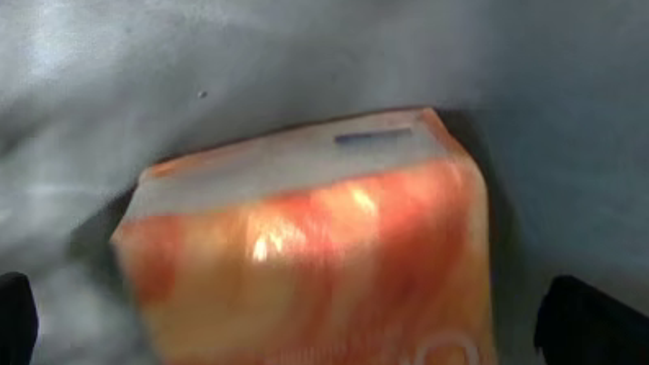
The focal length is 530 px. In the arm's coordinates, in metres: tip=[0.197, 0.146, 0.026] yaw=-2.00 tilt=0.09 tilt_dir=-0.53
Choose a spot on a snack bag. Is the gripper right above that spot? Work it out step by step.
Snack bag: at (299, 241)
Spot straight below the gripper: (277, 306)
Offset right in the image ≈ 0.003 m
Offset up in the image ≈ 0.022 m
Image right, in the arm's axes = (cos(yaw), sin(yaw)) = (cos(-2.00), sin(-2.00)) = (-0.416, -0.909)
Image up, in the arm's axes = (-sin(yaw), cos(yaw)) = (0.909, -0.416)
Move = offset right × image right + offset up × image up = 0.003 × (-0.416, -0.909) + 0.022 × (0.909, -0.416) = (0.019, -0.012) m
Goal = tip + move = (0.197, 0.146) + (0.019, -0.012) = (0.216, 0.134) m
Distance to move = √(0.019² + (-0.012)²) = 0.022 m
Lined up (within 0.02 m)? 0.022 ≥ 0.02, so no
